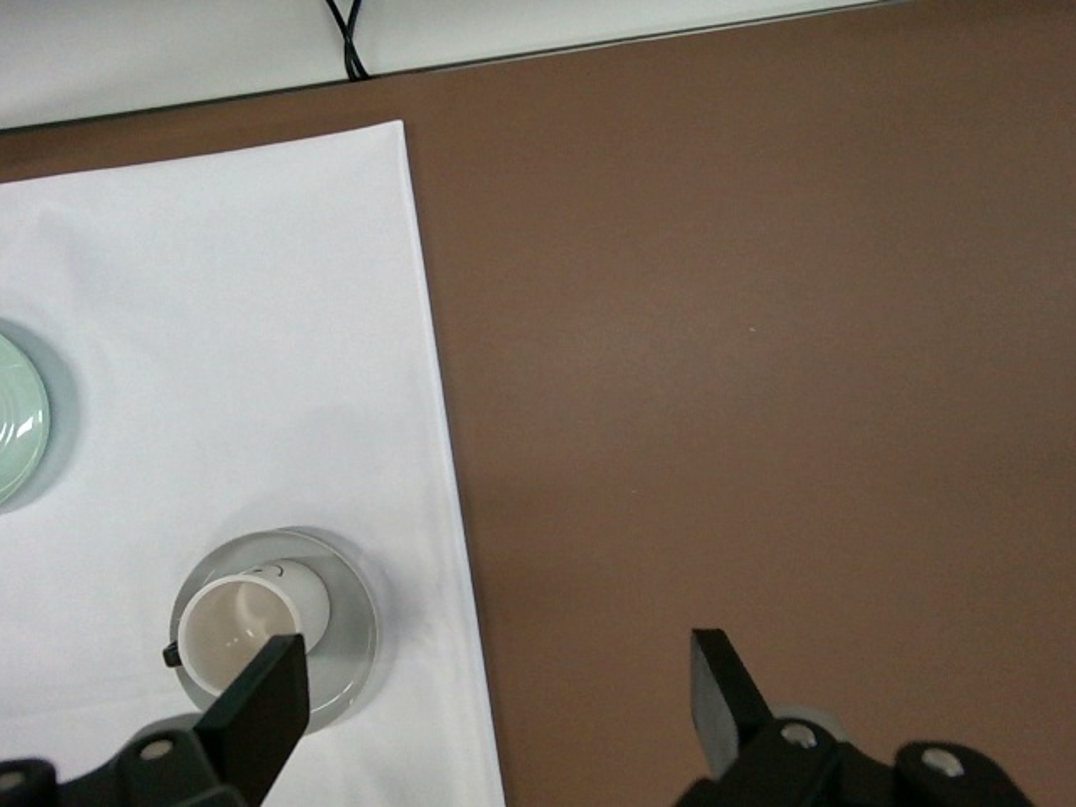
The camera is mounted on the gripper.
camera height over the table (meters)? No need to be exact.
0.58
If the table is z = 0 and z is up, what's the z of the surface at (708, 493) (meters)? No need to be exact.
0.00
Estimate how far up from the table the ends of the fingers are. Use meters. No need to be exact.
0.42
